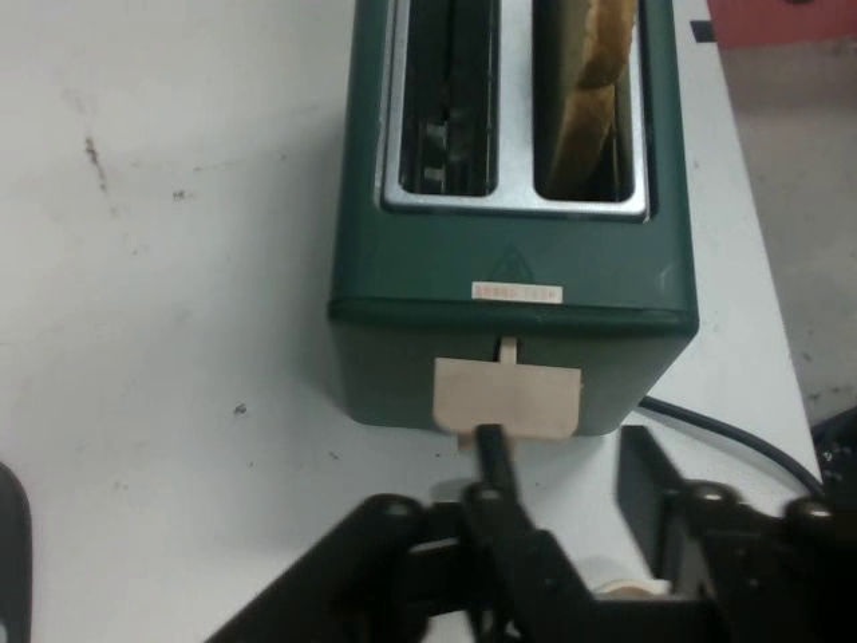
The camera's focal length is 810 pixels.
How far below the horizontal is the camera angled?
68°.
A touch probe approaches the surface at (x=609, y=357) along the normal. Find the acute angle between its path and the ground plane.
1°.
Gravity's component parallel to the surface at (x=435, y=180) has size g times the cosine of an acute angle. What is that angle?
80°.
